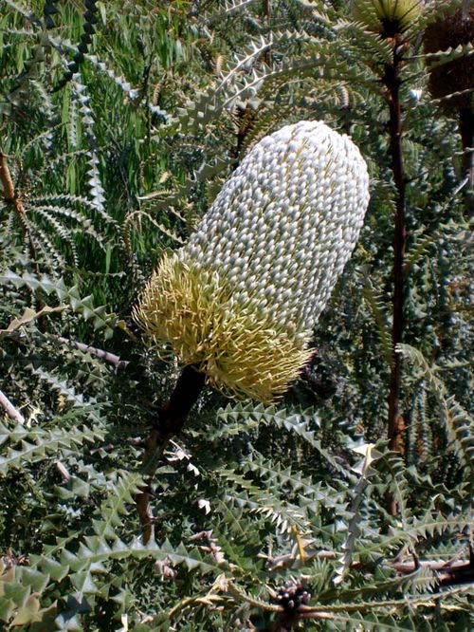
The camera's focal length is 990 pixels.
How far from the white banksia cone seen at x=261, y=262 is the thick stem below flower seen at x=163, y=436? Give it in cm.
9.7 cm.

In this picture, how far from the camera is the thick stem below flower seen at x=163, y=436? Give it in cm.
48.2 cm.

How long is the white banksia cone seen at x=261, y=262 please? Give it in cm.
13.1 cm.

